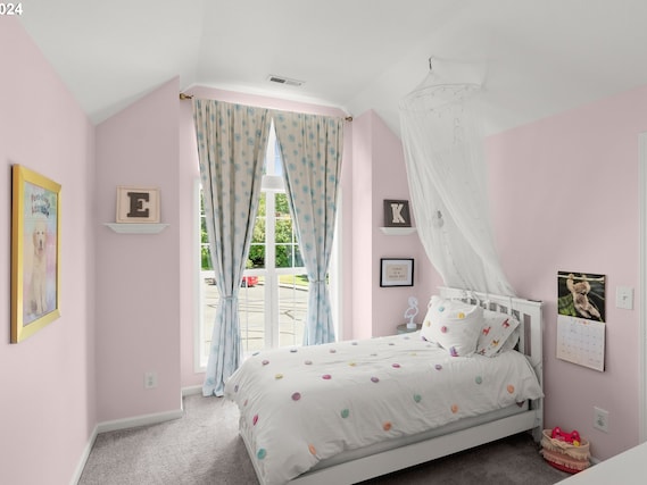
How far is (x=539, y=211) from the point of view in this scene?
113 inches

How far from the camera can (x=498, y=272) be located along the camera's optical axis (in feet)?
9.46

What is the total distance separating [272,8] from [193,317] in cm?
277

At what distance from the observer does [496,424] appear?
102 inches

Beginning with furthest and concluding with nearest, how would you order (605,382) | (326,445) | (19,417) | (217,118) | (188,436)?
(217,118), (188,436), (605,382), (326,445), (19,417)

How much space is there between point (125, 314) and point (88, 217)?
81 cm

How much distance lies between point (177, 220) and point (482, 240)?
2.42 m

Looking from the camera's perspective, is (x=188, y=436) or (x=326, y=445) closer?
(x=326, y=445)

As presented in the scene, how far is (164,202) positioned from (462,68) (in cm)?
253

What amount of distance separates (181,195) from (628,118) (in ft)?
11.7

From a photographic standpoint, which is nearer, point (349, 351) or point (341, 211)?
point (349, 351)

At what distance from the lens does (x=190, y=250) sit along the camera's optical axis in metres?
3.79

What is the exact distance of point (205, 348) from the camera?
3937 millimetres

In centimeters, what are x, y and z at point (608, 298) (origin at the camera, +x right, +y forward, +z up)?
(185, 243, -36)

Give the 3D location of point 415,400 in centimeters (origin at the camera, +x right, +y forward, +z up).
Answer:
(56, 233, -97)

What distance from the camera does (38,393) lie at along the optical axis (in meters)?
1.80

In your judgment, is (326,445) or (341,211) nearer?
(326,445)

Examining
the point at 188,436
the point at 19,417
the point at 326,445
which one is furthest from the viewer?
the point at 188,436

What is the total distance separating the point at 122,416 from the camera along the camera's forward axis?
10.2ft

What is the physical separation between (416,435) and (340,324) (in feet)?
6.75

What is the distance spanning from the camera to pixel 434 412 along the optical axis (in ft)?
7.74

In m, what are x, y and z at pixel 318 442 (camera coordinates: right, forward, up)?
(-0.02, 2.02, -1.06)

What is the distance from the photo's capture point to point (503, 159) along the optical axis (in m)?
3.19
